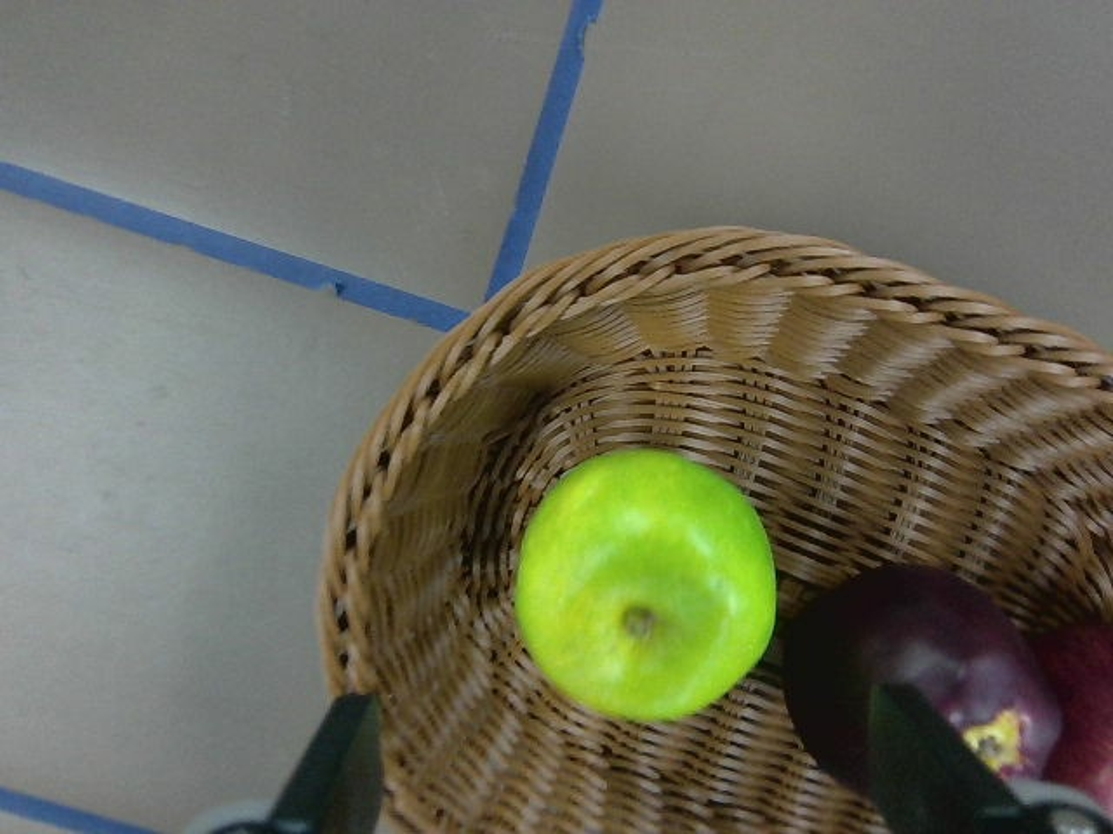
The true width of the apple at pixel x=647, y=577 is 0.077 m.
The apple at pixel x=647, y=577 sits 0.228 m from the camera.
